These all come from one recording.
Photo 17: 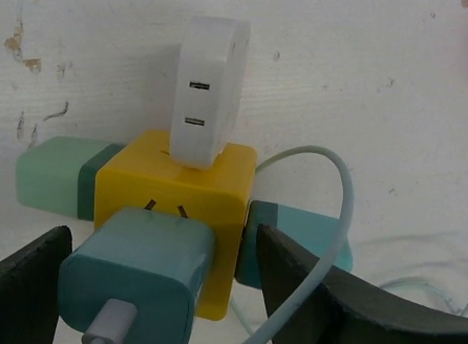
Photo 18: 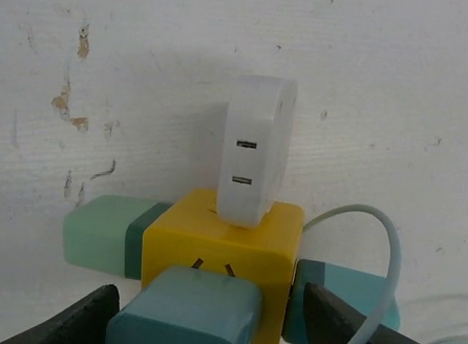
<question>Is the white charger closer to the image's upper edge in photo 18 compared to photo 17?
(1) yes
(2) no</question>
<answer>2</answer>
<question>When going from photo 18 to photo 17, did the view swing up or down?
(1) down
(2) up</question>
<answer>1</answer>
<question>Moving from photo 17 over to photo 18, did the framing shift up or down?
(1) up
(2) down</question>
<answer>1</answer>
